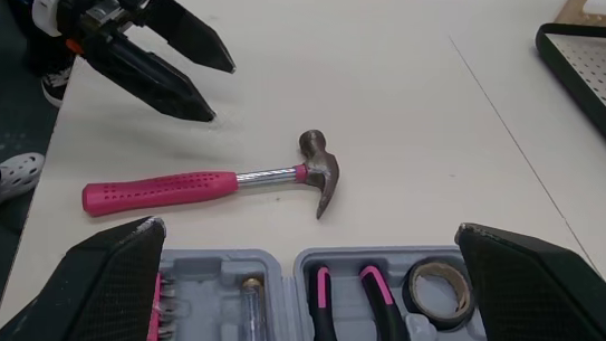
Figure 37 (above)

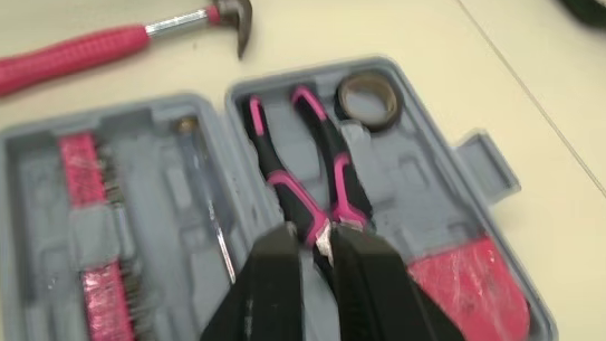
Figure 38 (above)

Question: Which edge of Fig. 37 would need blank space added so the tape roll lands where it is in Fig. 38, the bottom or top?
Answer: Bottom

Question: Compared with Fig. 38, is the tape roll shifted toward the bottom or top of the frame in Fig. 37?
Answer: Bottom

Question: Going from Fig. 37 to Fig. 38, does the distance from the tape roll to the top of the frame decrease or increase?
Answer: Decrease

